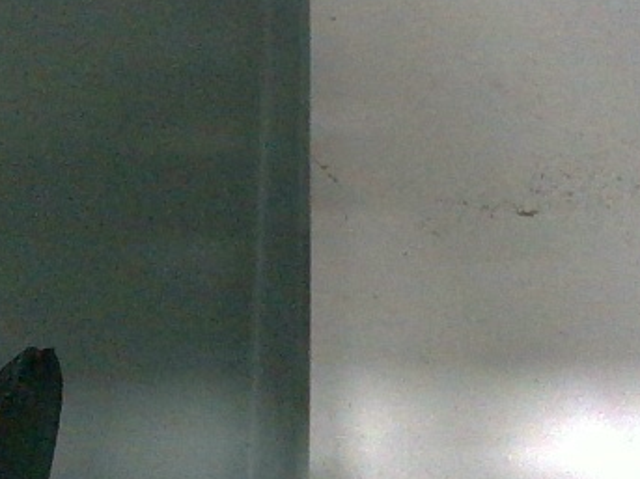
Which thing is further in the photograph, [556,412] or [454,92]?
[454,92]

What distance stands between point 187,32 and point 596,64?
9.0cm

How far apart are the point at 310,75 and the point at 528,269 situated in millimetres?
62

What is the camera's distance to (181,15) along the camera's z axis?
167 millimetres

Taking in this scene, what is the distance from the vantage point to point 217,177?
5.70 inches

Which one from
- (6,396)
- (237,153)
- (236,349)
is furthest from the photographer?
(237,153)

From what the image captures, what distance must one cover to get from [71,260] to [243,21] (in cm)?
6.7

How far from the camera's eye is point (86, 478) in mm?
117

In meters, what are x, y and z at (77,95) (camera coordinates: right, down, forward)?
(-0.052, -0.031, 0.157)

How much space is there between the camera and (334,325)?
13.6 centimetres

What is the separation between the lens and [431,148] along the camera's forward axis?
0.504ft

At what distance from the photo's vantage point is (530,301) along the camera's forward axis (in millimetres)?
141

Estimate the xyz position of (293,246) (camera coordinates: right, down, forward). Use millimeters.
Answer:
(-5, 1, 131)

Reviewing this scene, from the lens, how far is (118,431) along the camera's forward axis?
120mm

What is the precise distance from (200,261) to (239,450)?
0.03 m

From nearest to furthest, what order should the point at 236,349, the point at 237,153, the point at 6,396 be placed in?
the point at 6,396, the point at 236,349, the point at 237,153

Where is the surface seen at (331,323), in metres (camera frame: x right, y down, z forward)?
(0.002, 0.015, 0.136)

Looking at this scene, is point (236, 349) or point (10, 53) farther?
point (10, 53)

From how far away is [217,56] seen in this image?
0.16 m

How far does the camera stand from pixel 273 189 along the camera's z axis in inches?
5.62

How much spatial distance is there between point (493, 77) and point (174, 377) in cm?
9.3

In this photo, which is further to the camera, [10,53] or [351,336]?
[10,53]

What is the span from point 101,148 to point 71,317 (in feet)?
0.12
